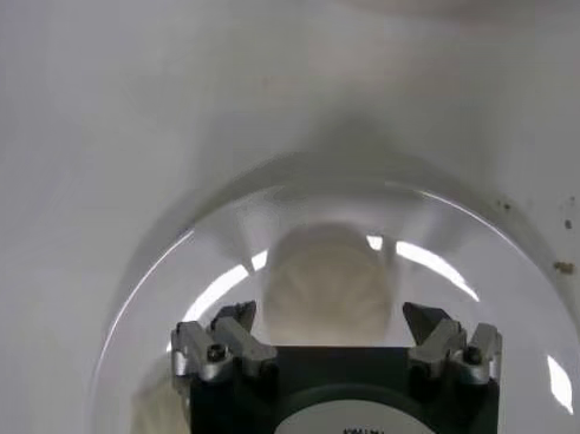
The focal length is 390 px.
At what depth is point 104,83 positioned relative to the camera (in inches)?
10.24

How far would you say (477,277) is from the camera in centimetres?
24.5

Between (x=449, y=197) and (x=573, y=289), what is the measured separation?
109 mm

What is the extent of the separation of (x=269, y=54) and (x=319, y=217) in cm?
11.3

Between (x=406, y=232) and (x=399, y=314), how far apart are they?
0.056 metres

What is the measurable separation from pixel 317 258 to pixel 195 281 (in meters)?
0.077

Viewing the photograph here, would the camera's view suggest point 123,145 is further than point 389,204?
Yes

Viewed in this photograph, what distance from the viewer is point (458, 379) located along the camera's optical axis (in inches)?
5.69

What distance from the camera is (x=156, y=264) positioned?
0.234 m

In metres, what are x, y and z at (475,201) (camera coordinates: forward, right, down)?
(0.254, 0.126, -0.011)

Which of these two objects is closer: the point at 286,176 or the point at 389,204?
the point at 389,204

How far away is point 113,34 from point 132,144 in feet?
0.237

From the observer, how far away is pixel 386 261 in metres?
0.247

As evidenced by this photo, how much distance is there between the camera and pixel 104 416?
247 mm

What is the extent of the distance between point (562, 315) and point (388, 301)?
11.6 centimetres

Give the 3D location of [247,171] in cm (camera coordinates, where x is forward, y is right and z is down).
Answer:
(25.9, -2.8, -3.0)

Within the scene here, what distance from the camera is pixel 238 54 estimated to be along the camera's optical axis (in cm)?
25.6

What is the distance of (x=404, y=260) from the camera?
0.247m

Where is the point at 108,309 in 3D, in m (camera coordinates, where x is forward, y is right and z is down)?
(0.266, -0.122, 0.062)

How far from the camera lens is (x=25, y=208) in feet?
0.870
